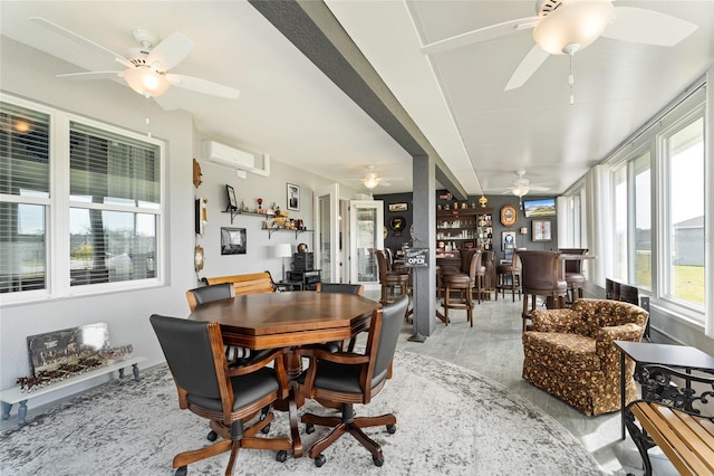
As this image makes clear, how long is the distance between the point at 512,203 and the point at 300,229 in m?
6.30

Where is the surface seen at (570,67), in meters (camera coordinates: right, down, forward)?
(1.58, -1.26, 2.33)

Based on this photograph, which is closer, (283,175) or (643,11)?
(643,11)

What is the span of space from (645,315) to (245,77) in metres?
3.67

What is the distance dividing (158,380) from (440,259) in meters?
4.80

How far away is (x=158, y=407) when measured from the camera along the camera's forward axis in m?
2.41

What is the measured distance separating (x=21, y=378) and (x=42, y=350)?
207 millimetres

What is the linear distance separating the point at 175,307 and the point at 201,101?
2.19 m

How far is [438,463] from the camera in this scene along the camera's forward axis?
177cm

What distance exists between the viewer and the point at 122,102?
2998 mm

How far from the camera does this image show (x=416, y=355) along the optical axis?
137 inches

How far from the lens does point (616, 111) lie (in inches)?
131

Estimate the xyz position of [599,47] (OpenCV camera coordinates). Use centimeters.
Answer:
(170, -133, 221)

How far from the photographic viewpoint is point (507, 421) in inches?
86.0

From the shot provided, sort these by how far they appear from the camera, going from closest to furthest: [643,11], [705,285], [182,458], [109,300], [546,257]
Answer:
[643,11] → [182,458] → [705,285] → [109,300] → [546,257]

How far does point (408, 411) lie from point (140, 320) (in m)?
2.68

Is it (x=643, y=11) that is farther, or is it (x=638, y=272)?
(x=638, y=272)

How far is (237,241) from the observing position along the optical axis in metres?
4.68

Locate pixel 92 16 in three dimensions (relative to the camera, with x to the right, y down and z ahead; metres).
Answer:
(-1.71, -1.43, 2.03)

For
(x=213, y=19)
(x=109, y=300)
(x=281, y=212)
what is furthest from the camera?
(x=281, y=212)

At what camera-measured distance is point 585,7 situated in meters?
1.34

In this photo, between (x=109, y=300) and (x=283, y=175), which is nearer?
(x=109, y=300)

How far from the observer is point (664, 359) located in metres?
1.79
